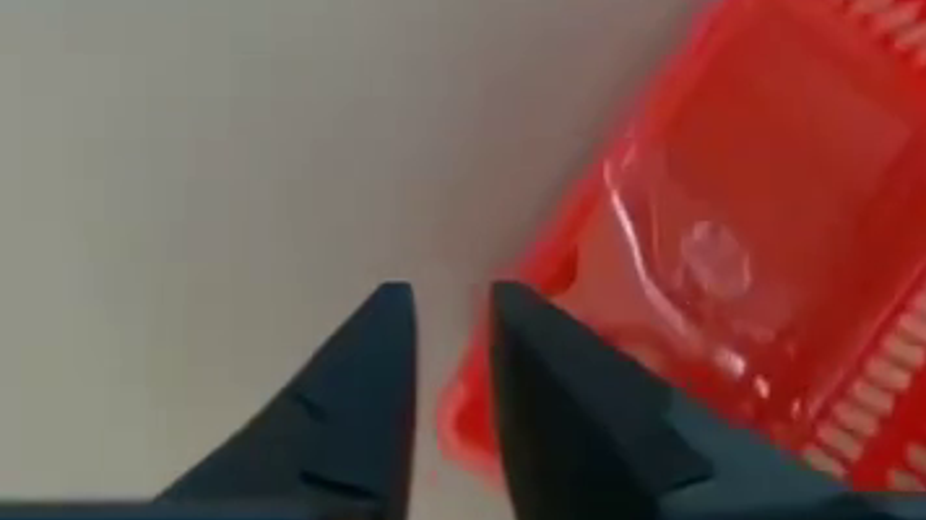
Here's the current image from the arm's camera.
| the red basket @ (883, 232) left-right relation to gripper | Right. |
| the red basket forward offset from the jaw tips along the gripper's axis | 110 mm. |
